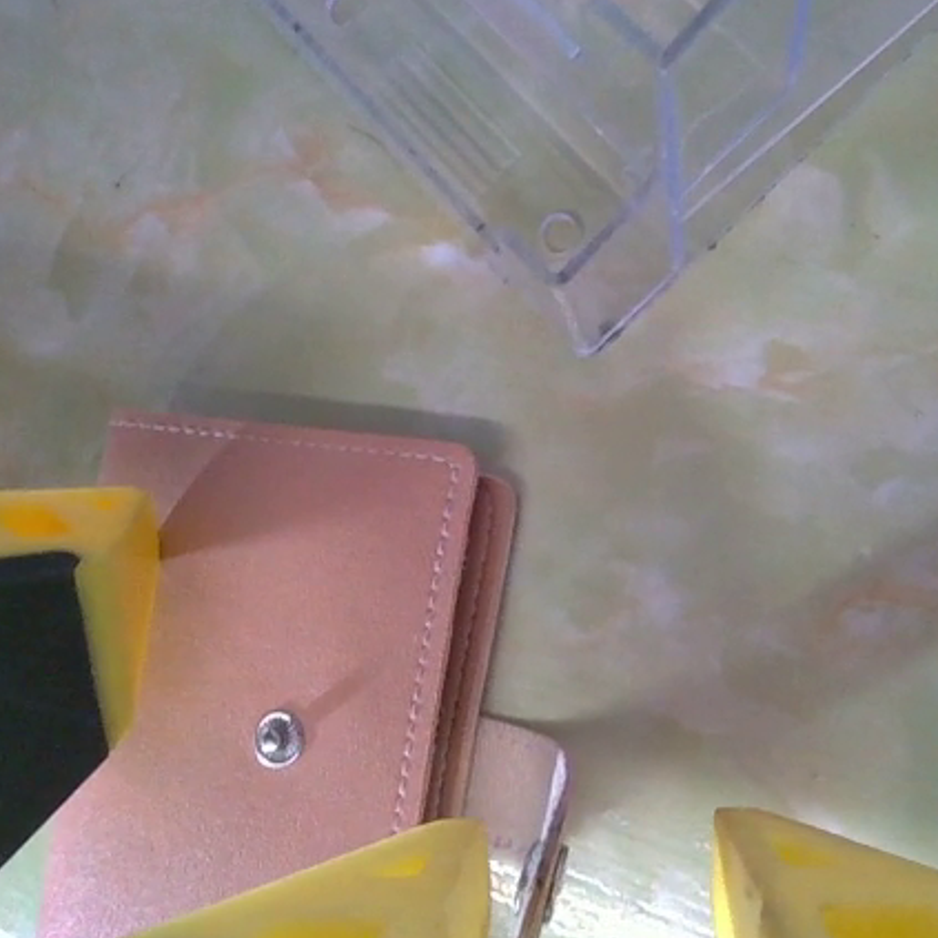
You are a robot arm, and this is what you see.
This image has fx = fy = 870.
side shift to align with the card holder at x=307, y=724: 0.049 metres to the left.
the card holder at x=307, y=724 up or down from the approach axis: Down.
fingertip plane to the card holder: 0.049 metres.
